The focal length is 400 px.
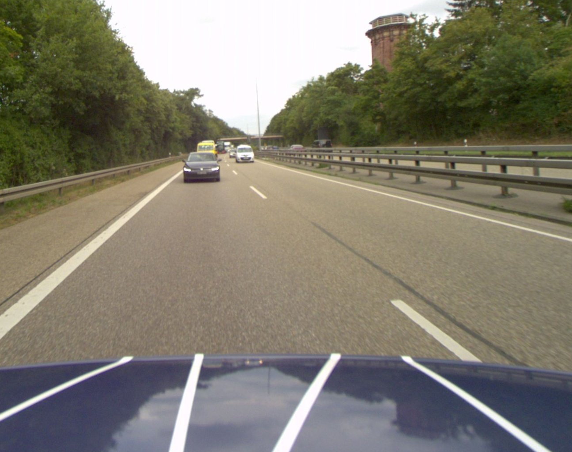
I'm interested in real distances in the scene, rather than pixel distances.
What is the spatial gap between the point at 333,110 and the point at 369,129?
1209 centimetres

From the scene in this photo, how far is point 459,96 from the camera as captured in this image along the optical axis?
134 ft

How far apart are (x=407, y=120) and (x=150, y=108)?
32793mm

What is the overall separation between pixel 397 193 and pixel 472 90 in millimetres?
33052

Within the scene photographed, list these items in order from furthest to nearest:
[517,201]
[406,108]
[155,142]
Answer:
1. [155,142]
2. [406,108]
3. [517,201]

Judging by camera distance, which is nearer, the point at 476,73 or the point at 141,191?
the point at 141,191

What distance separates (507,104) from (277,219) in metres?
34.3

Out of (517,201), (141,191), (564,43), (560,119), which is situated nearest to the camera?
(517,201)

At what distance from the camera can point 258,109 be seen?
67.6 metres

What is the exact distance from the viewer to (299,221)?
8919mm

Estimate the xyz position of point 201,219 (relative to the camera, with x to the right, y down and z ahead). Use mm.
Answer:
(-2073, -139, 9518)

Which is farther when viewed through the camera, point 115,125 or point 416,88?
point 416,88

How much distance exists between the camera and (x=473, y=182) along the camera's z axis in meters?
11.5

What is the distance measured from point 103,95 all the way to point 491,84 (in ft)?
103

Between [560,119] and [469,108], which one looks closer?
[560,119]

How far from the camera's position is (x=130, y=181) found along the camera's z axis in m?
20.7

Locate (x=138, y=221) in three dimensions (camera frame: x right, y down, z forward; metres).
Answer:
(-3.52, -0.07, 9.19)

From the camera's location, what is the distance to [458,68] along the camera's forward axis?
125 feet

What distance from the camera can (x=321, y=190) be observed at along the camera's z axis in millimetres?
14614

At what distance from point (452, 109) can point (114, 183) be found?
1388 inches

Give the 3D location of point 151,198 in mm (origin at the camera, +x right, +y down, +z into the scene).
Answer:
(-4635, -856, 13221)

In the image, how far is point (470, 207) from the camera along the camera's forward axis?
10784 millimetres

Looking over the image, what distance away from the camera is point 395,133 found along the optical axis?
56715 millimetres
